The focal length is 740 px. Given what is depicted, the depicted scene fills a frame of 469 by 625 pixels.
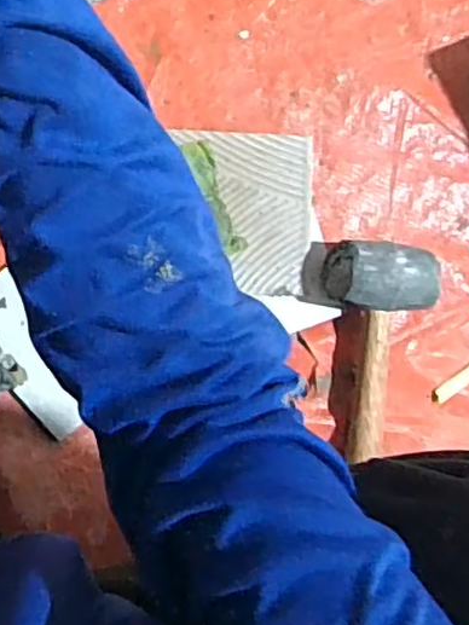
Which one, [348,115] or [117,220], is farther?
[348,115]

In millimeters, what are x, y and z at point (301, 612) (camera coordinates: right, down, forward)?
(23, 105, 270)

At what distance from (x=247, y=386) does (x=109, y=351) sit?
0.060 metres

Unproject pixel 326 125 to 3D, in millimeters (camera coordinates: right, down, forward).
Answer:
(88, -182, 706)

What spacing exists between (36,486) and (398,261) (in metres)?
0.372

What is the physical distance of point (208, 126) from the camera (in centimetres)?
68.3

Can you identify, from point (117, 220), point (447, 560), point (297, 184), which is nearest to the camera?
point (117, 220)

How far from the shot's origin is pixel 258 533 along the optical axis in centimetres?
28.5

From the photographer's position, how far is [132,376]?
0.309 meters

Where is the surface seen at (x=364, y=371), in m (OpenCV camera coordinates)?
(0.117, 0.052, 0.687)

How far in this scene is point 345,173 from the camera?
712 mm

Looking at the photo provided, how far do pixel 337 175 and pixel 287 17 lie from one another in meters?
0.159

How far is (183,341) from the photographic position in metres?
0.301

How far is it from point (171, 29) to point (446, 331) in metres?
0.395

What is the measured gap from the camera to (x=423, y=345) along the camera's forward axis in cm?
73.8

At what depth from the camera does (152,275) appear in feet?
0.954

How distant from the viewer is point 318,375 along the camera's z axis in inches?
27.94

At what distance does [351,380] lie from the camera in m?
0.696

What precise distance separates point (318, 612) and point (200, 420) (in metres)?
0.084

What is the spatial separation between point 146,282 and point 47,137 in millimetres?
69

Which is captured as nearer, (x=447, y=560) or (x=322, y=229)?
(x=447, y=560)

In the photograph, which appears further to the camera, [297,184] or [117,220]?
[297,184]

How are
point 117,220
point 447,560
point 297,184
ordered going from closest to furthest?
1. point 117,220
2. point 447,560
3. point 297,184
